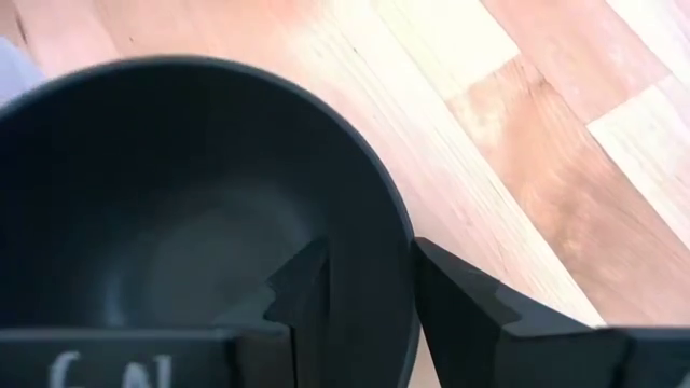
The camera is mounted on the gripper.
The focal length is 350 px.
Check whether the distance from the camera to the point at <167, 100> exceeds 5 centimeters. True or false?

True

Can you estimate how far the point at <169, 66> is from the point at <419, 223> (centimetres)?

About 12.4 centimeters

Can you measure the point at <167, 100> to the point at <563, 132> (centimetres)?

About 17.5 centimeters

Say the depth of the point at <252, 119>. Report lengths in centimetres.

About 14.2 centimeters

